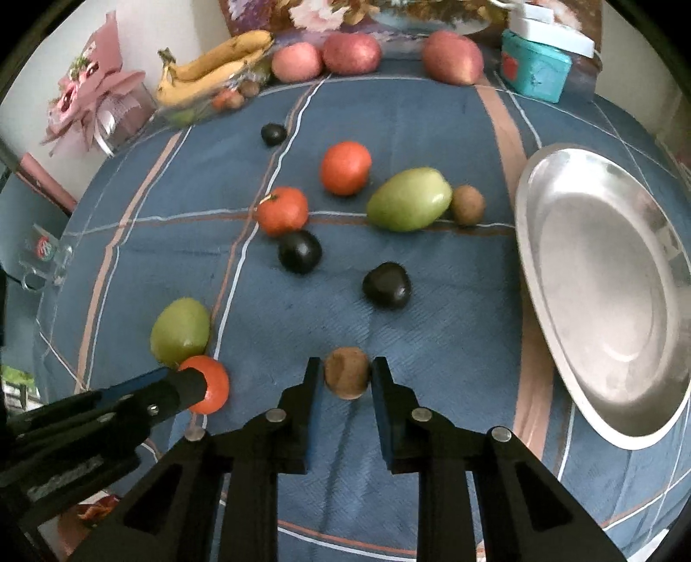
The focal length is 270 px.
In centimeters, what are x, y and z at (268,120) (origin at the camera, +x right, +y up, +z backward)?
(-8.6, 20.0, -24.5)

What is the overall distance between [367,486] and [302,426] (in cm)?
8.3

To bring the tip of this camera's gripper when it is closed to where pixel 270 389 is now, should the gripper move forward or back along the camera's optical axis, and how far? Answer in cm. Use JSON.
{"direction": "forward", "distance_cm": 1.9}

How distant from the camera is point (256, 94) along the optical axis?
0.283 m

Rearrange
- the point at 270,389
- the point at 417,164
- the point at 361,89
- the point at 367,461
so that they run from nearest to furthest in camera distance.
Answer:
the point at 367,461
the point at 270,389
the point at 417,164
the point at 361,89

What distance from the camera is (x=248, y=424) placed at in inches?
2.82

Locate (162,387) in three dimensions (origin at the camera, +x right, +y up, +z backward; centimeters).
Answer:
(-8.0, -4.0, -9.2)

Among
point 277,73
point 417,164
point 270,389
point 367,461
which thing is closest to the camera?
point 367,461

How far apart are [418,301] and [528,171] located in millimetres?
119

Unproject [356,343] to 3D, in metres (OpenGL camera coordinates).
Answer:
(0.007, -0.026, -0.149)

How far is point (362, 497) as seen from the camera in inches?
4.61

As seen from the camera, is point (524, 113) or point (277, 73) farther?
point (277, 73)

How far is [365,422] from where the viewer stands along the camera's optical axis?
0.436 feet

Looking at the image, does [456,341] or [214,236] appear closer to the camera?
[456,341]

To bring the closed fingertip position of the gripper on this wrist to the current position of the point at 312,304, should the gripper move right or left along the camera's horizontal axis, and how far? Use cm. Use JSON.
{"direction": "left", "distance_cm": 2.1}

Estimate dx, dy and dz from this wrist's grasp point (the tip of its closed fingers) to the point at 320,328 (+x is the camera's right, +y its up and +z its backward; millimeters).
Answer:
(-15, 18, -26)

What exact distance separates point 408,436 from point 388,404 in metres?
0.015

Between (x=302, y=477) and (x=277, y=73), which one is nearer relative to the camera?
(x=302, y=477)

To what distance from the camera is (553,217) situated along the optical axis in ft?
0.483

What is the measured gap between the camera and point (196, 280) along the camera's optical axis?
187mm

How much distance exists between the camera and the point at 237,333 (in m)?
0.165

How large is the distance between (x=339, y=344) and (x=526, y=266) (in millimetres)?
112

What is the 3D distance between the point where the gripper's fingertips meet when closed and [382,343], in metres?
0.028

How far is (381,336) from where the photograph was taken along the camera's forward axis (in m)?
0.147

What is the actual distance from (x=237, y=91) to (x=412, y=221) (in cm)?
31.9

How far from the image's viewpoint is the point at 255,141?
0.234 metres

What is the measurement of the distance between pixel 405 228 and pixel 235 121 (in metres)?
0.277
